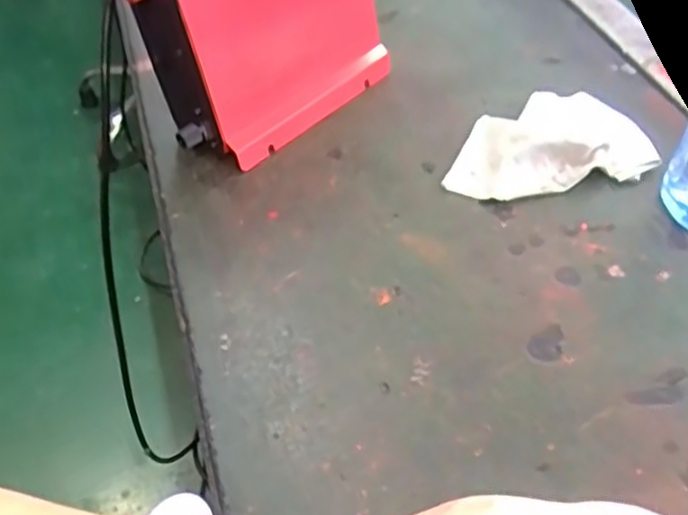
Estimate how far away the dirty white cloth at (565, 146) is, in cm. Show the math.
Edges: (441, 183), (657, 150)
Actual span ≈ 15.8 cm
Apparent span = √((657 - 441)² + (183 - 150)²) = 219 px
Focal length ≈ 710 px
Distance from the camera = focal length · actual span / apparent span = 710 · 15.8 / 219 = 51.2 cm
